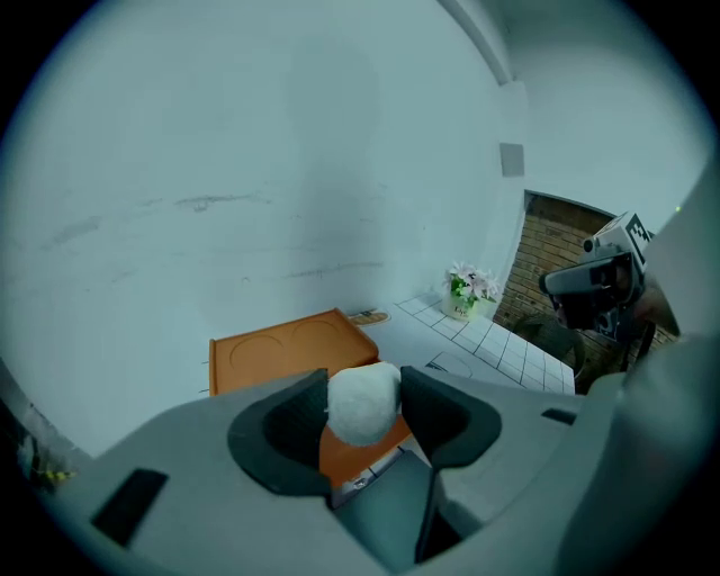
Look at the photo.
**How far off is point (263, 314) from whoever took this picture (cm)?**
About 33.6 centimeters.

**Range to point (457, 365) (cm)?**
About 33.6 centimeters.

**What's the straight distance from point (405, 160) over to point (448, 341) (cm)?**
About 49.7 centimeters.

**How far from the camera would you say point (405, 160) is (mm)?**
About 384 millimeters.

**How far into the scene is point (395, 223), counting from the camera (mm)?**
About 453 millimeters.

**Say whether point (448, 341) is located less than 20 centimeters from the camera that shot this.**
No.

